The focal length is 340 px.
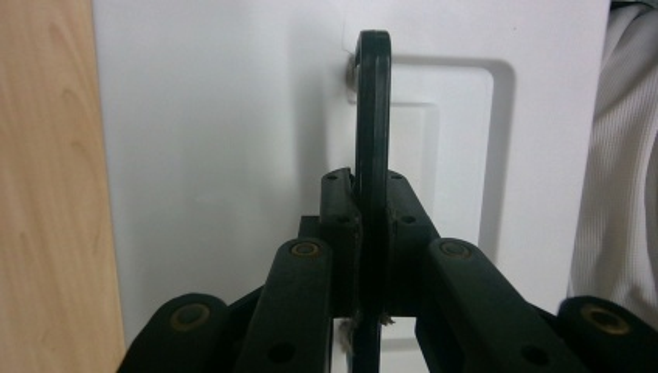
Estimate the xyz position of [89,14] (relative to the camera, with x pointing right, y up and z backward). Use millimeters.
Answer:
(-195, 139, -271)

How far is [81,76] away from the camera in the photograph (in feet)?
0.91

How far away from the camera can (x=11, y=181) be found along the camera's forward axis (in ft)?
0.94

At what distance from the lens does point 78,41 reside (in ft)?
0.90

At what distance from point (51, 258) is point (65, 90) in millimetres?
147

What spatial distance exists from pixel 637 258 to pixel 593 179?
0.238ft

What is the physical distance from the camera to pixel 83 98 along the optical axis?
0.28m

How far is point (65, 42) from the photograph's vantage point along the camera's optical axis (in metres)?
0.27

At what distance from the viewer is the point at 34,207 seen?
0.951 ft

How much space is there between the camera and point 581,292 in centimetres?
32.5

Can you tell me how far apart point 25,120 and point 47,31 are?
0.07 m

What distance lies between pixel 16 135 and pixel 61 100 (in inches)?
1.93

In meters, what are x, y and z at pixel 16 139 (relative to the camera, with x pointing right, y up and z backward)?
(-0.263, 0.040, -0.281)

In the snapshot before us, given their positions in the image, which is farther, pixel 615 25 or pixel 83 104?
pixel 615 25

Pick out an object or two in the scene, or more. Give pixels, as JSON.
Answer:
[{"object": "black handle", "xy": [373, 123]}]

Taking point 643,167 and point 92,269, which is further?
point 92,269

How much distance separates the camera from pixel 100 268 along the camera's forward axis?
0.30 meters
